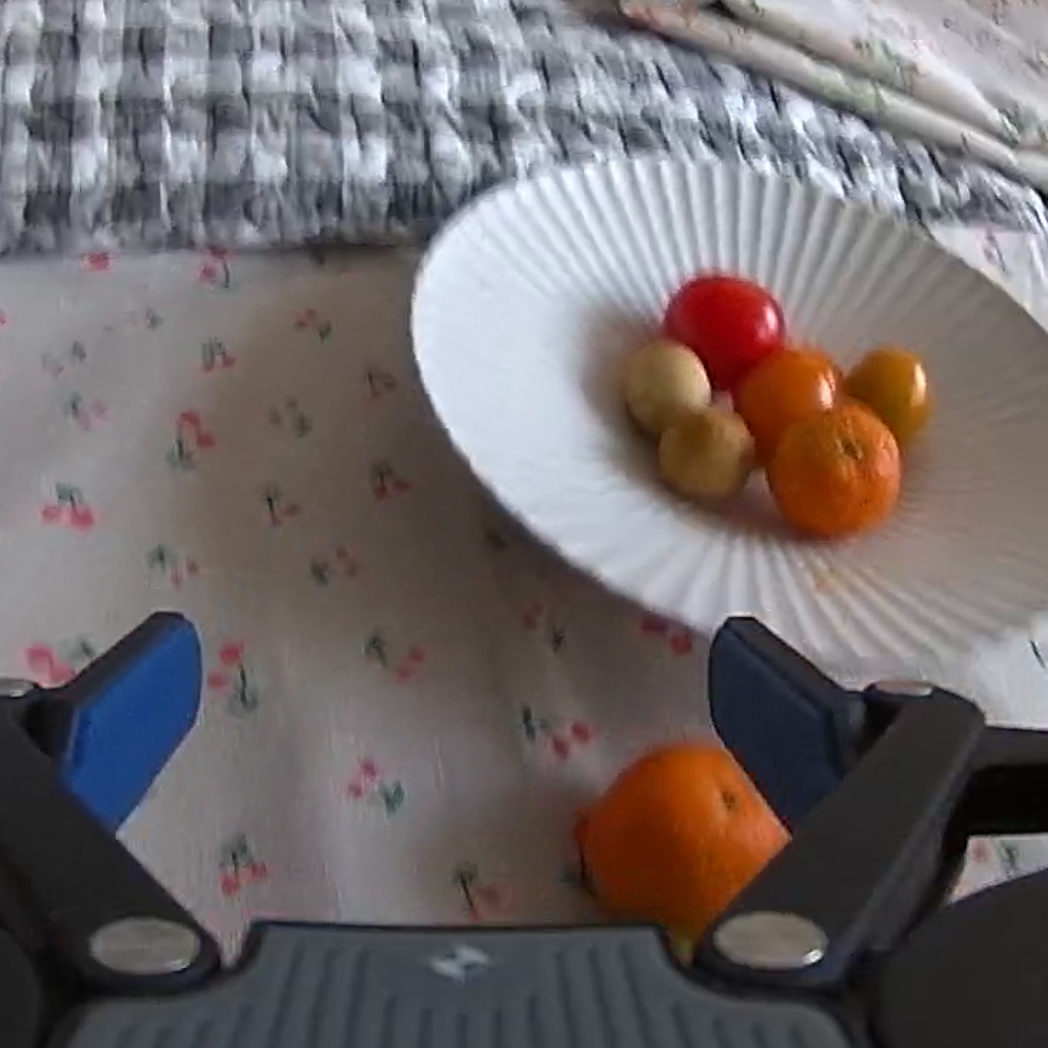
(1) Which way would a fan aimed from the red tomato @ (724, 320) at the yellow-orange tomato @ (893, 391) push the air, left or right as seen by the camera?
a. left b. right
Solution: b
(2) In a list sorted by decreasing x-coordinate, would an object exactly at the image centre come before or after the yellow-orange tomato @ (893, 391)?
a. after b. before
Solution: a
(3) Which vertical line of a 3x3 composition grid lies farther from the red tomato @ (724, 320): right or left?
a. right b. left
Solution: b
